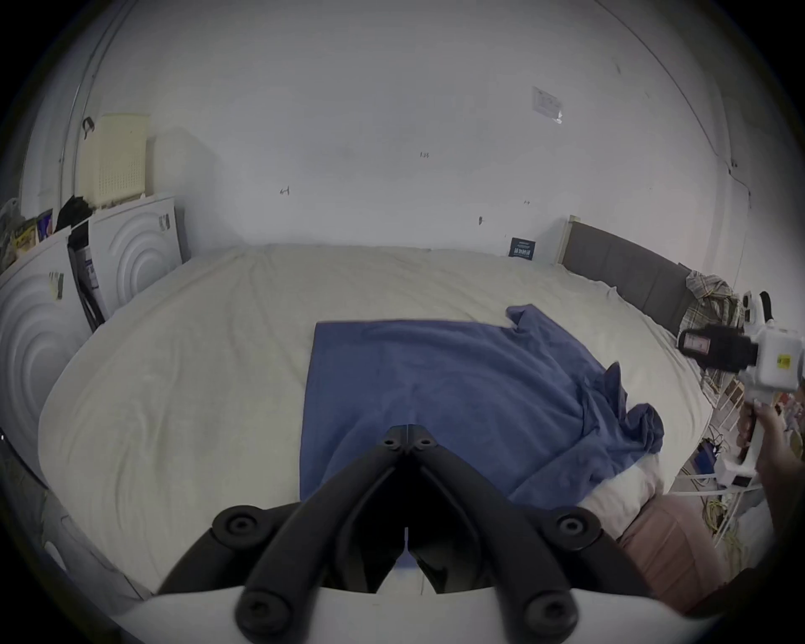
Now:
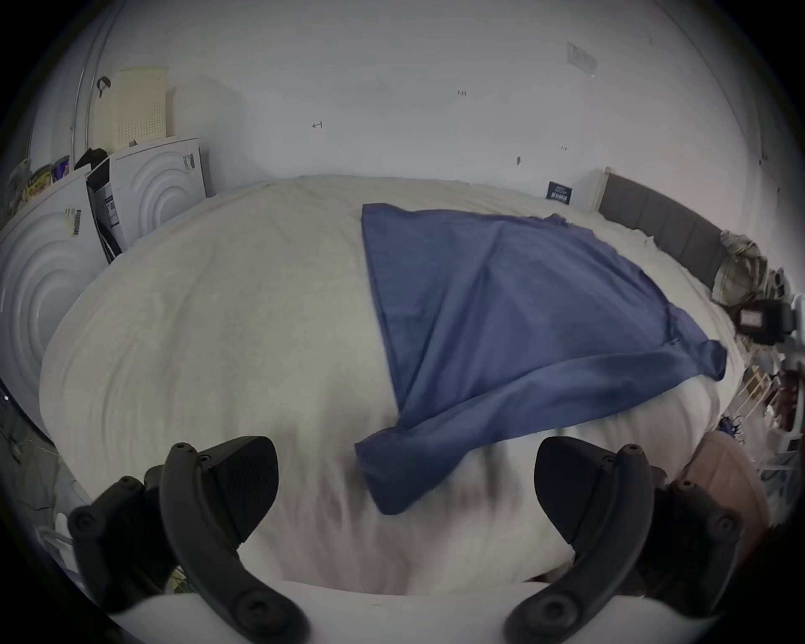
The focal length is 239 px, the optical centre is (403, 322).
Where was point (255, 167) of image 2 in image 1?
[227, 230]
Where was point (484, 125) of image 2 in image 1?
[445, 187]
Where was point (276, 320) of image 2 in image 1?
[233, 457]
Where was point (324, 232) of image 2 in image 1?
[271, 351]
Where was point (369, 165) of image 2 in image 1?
[334, 233]
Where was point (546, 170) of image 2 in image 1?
[509, 225]
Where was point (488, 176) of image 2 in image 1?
[450, 239]
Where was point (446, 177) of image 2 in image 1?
[409, 242]
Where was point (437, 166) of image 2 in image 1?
[399, 232]
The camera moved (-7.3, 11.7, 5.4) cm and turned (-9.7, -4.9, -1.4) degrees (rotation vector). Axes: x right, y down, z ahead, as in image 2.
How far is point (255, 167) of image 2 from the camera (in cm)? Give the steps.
In image 1: (227, 230)
Lens distortion: too large to triangulate
Depth ~ 86.8 cm
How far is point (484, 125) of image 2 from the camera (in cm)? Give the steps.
In image 1: (445, 187)
Lens distortion: too large to triangulate
Depth ~ 82.8 cm
